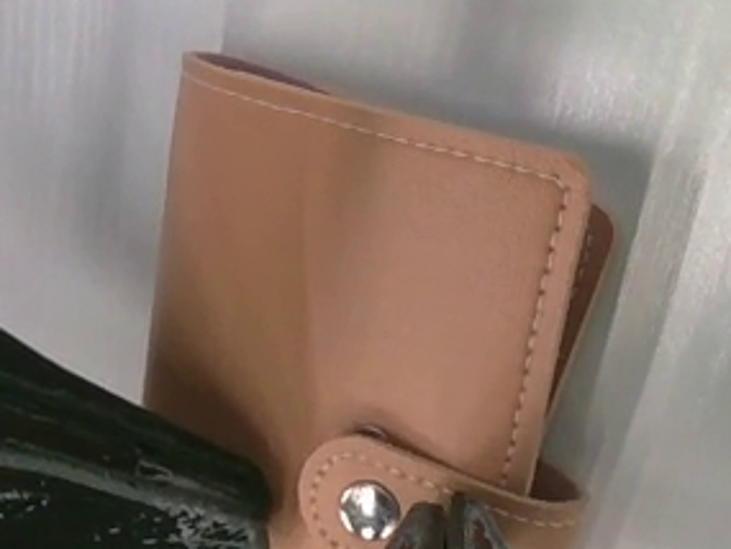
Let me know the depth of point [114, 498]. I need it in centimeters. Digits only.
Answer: 15.8
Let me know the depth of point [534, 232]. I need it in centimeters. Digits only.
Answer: 13.5
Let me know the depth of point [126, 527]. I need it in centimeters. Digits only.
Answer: 16.0
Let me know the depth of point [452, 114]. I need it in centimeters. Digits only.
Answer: 16.2
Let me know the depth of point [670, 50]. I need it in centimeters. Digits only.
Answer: 14.1
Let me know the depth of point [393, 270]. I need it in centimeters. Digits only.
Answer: 14.8
